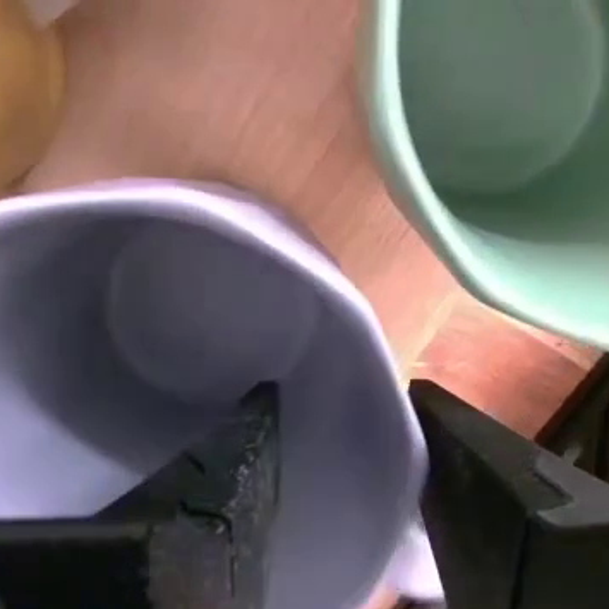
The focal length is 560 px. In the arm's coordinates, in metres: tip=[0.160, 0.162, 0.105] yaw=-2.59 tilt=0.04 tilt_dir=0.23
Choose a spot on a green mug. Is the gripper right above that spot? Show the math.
Green mug: at (604, 131)
Spot straight below the gripper: (339, 290)
Offset right in the image ≈ 0.070 m
Offset up in the image ≈ 0.050 m
Image right, in the arm's axes = (cos(yaw), sin(yaw)) = (cos(-2.59), sin(-2.59)) = (-0.852, -0.524)
Image up, in the arm's axes = (-sin(yaw), cos(yaw)) = (0.524, -0.852)
Move = offset right · image right + offset up · image up = 0.070 · (-0.852, -0.524) + 0.050 · (0.524, -0.852) = (-0.033, -0.079) m
Goal = tip + move = (0.160, 0.162) + (-0.033, -0.079) = (0.127, 0.083) m
Length of the move = √((-0.033)² + (-0.079)²) = 0.086 m
Lined up (within 0.02 m)? 0.086 ≥ 0.02, so no
